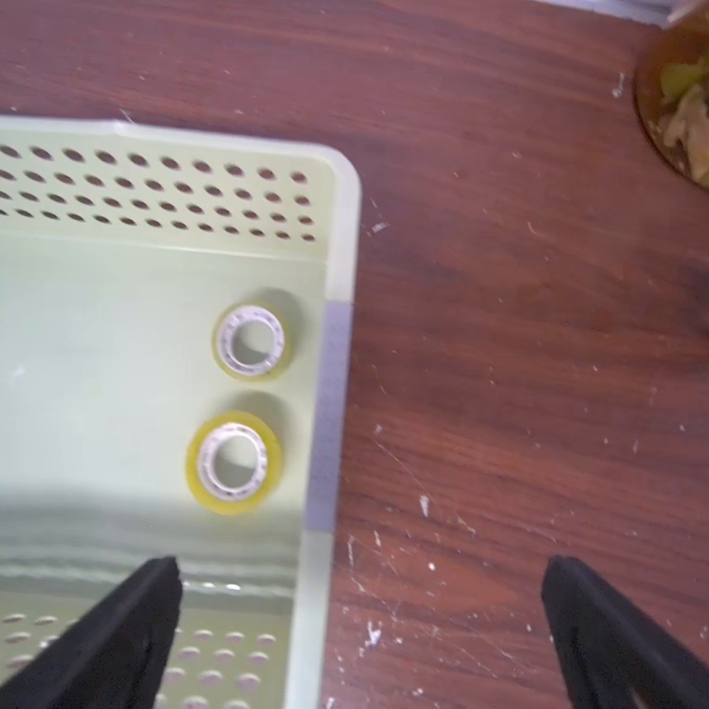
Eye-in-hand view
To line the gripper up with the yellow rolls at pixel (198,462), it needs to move 84mm left.
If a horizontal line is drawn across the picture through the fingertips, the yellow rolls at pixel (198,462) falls above it.
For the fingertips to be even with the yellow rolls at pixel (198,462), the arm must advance 102mm.
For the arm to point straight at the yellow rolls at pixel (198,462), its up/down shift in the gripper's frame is 52mm down.
